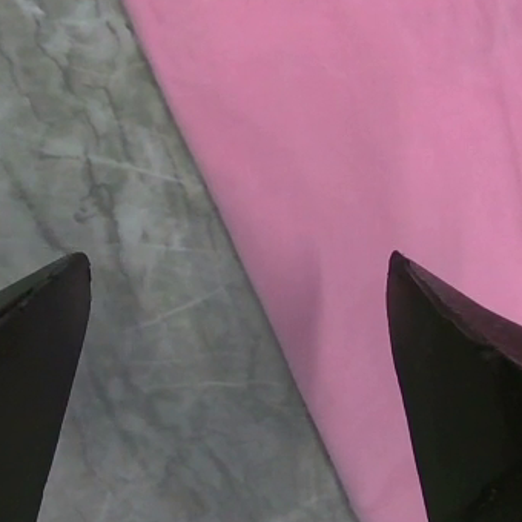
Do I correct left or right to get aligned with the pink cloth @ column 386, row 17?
right
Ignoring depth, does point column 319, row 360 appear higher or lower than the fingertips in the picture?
lower
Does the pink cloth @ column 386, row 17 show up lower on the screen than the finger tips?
no
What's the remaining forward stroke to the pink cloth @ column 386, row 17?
0.08 meters
